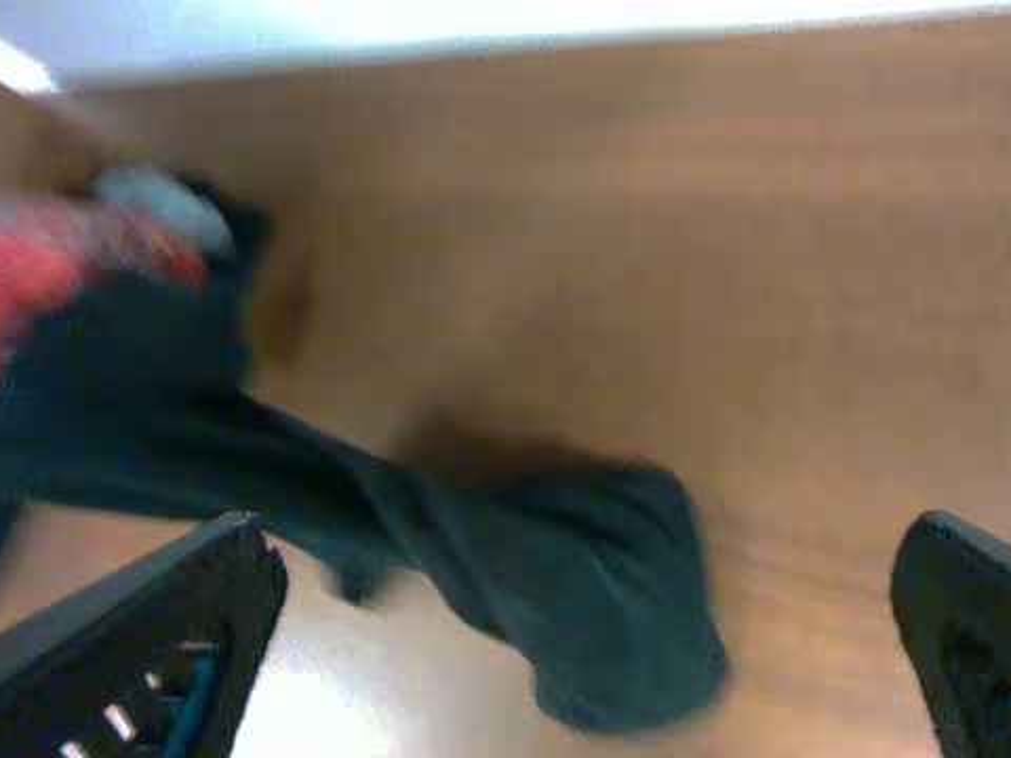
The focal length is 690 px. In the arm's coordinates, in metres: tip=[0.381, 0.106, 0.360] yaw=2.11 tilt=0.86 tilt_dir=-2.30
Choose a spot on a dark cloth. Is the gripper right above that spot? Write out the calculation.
Dark cloth: pixel (605, 613)
Where the gripper would land: (784, 645)
Offset right in the image ~ -0.098 m
Offset up in the image ~ 0.017 m
Image right, in the arm's axes = (cos(yaw), sin(yaw)) = (cos(2.11), sin(2.11)) = (-0.513, 0.858)
Image up, in the arm's axes = (-sin(yaw), cos(yaw)) = (-0.858, -0.513)
Move = offset right * image right + offset up * image up = -0.098 * (-0.513, 0.858) + 0.017 * (-0.858, -0.513) = (0.036, -0.093) m
Goal = tip + move = (0.381, 0.106) + (0.036, -0.093) = (0.417, 0.013) m
Distance to move = sqrt(0.036**2 + (-0.093)**2) = 0.100 m
Lined up (within 0.02 m)? 0.100 >= 0.02, so no
